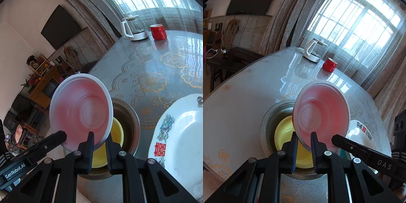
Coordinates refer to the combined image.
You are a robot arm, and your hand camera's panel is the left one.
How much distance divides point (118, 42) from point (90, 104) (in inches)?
25.97

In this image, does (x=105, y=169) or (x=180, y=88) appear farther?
(x=180, y=88)

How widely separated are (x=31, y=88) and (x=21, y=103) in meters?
0.525

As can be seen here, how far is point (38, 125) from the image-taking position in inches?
93.37

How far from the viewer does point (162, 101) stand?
0.650 feet

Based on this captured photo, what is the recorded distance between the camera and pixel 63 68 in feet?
6.620

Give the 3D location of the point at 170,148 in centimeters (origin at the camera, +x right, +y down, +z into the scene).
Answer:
(10.7, 6.9, 10.6)

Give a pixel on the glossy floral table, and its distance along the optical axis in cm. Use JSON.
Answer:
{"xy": [171, 75], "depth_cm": 22.5}

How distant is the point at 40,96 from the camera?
2.209 m

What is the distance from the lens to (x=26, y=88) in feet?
7.071

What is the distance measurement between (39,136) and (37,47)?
2484 mm

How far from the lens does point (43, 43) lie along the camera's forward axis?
1.776 meters

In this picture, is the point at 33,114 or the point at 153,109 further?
the point at 33,114

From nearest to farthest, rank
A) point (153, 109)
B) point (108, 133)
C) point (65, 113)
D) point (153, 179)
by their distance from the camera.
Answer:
point (153, 179) < point (108, 133) < point (65, 113) < point (153, 109)

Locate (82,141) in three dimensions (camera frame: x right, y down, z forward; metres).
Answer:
(-0.032, 0.067, 0.150)

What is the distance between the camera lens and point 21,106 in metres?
2.013

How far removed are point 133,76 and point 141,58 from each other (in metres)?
0.120

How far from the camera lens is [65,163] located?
6.0 cm
